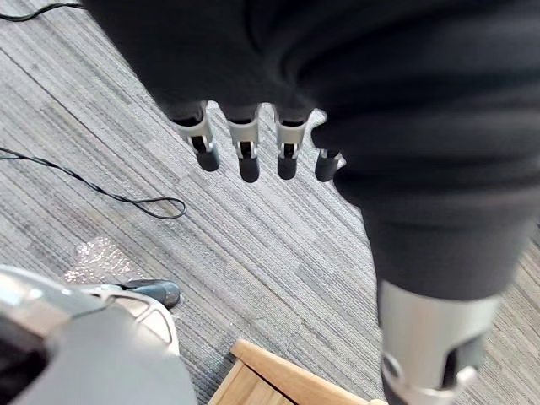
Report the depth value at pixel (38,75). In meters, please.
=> 0.600 meters or so.
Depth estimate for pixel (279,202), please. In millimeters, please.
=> Pixel (279,202) sits about 738 millimeters away.
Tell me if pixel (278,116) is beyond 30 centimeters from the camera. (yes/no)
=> no
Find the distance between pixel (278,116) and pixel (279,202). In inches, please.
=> Approximately 24.2 inches.
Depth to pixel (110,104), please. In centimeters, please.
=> Somewhere near 64.3 centimeters.
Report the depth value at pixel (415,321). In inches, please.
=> Close to 2.9 inches.
